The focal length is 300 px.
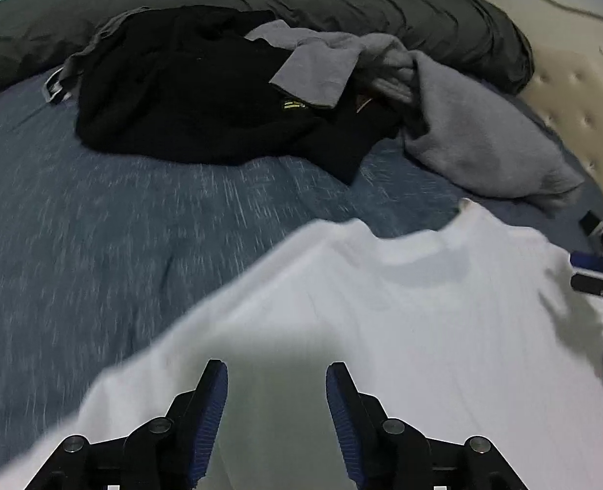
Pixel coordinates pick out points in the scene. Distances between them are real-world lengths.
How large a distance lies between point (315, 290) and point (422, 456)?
0.139 metres

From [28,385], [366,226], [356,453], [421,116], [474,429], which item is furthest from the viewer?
[421,116]

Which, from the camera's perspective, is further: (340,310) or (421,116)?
(421,116)

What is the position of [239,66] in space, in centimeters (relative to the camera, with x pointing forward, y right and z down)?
(27.2, -5.9, -19.0)

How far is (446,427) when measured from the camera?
0.516 feet

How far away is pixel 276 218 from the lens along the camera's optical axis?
23.8cm

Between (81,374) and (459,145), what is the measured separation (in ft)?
1.366

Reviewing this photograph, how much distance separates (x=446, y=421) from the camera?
0.524ft

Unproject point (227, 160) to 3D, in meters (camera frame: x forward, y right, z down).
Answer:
(0.264, -0.065, -0.079)

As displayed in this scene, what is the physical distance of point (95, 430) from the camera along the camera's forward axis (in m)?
0.112

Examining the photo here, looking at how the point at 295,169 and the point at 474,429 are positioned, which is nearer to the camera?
the point at 474,429

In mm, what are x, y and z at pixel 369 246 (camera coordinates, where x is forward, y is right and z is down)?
(233, 53, 1)

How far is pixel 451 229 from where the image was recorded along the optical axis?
274 mm

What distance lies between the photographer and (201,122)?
259 mm

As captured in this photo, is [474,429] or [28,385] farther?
[474,429]

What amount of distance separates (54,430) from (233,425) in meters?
0.113

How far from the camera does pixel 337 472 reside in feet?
0.428

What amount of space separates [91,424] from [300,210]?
0.217 metres

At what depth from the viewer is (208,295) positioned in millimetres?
185

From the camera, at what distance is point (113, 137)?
0.770 feet

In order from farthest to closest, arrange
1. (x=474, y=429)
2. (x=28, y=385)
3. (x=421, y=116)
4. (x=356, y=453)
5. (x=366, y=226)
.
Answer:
1. (x=421, y=116)
2. (x=366, y=226)
3. (x=474, y=429)
4. (x=28, y=385)
5. (x=356, y=453)

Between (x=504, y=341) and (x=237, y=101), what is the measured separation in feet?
1.051

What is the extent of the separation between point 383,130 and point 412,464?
376 mm
